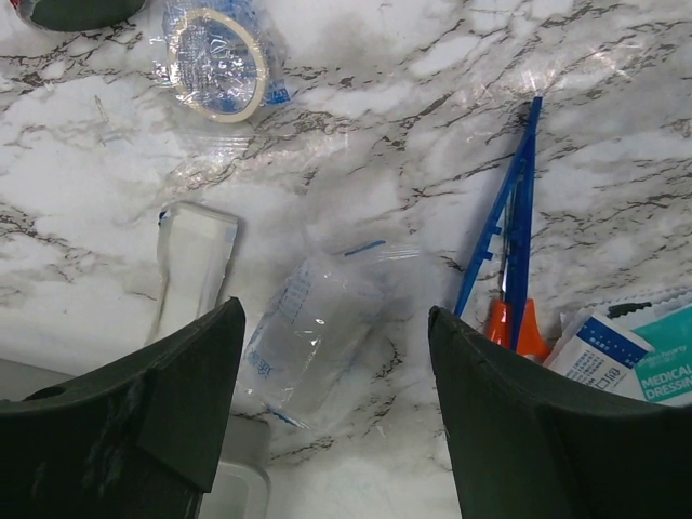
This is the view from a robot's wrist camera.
Looking through the camera, pixel (169,289) is about 6.6 inches away.
From the viewpoint of this photo, pixel (389,42) is 5.8 inches away.
The picture puts pixel (190,202) at a depth of 6.6 inches.
Pixel (91,51) lies at roughly 6.1 inches from the camera.
